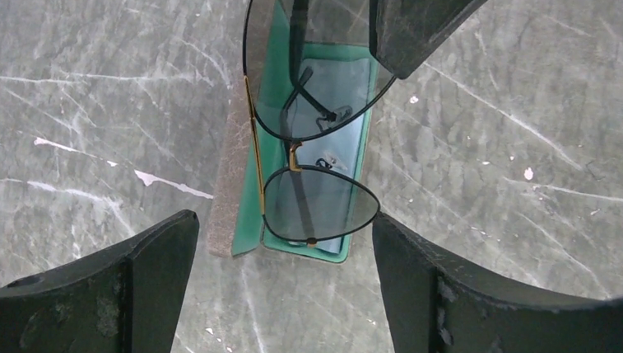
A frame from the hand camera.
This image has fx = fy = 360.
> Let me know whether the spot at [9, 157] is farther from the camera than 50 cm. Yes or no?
no
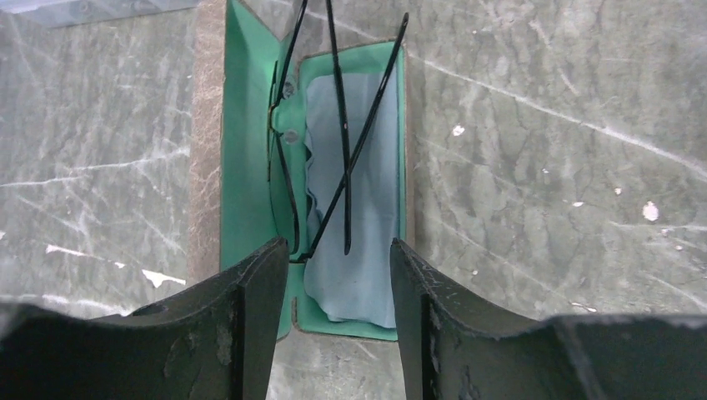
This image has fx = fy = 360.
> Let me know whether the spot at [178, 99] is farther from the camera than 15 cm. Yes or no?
yes
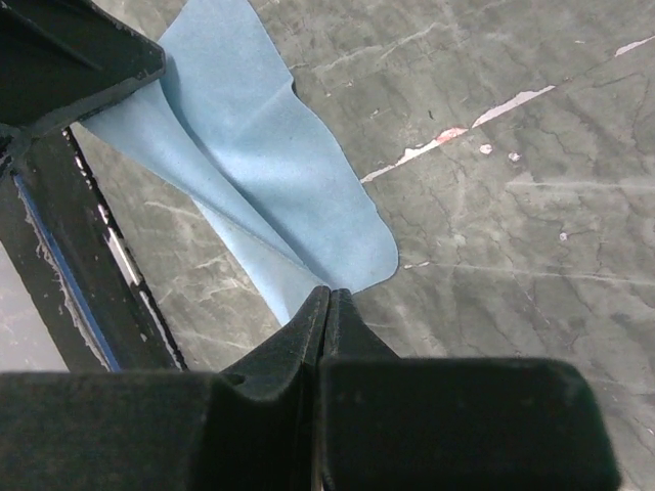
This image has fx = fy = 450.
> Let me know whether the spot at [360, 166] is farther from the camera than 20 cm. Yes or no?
no
